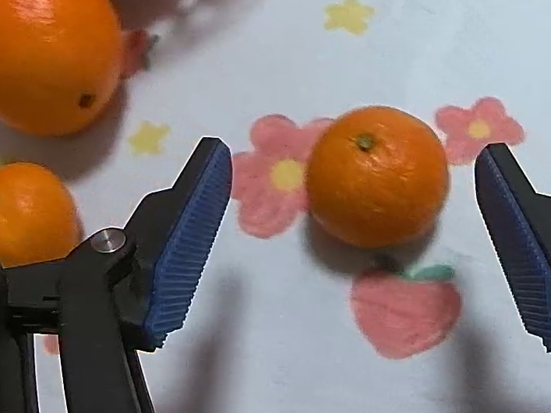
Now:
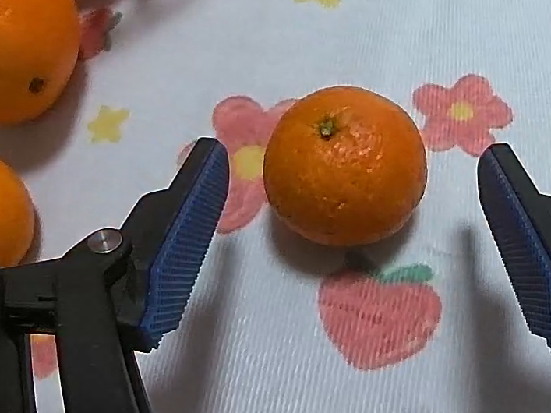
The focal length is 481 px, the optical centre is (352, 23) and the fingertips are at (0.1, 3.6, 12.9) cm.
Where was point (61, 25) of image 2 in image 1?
[107, 45]
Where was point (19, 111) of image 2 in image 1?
[66, 124]
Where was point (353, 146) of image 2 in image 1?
[389, 157]
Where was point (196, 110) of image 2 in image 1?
[234, 127]
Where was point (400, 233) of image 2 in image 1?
[423, 237]
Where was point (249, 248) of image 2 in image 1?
[283, 250]
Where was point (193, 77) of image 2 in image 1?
[230, 96]
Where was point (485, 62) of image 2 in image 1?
[499, 86]
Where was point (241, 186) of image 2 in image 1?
[278, 196]
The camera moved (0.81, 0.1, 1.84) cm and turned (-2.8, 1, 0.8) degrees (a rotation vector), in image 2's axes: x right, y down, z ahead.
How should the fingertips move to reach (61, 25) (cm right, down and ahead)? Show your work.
In image 1: (107, 45)
Lens distortion: too large to triangulate
Depth by eye ~ 16.4 cm
Right of the camera ~ -11.4 cm
Down from the camera ~ 0.1 cm
Offset = (right, down, depth) - fingertips = (-11.4, 0.1, 16.4) - (0.1, 3.6, 12.9) = (-11.5, -3.5, 3.5) cm
If I closed now, would that point be between the fingertips? no
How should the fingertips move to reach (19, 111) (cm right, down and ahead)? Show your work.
In image 1: (66, 124)
Lens distortion: too large to triangulate
Depth by eye ~ 15.3 cm
Right of the camera ~ -13.0 cm
Down from the camera ~ 3.4 cm
Offset = (right, down, depth) - fingertips = (-13.0, 3.4, 15.3) - (0.1, 3.6, 12.9) = (-13.1, -0.2, 2.4) cm
If I closed now, would that point be between the fingertips? no
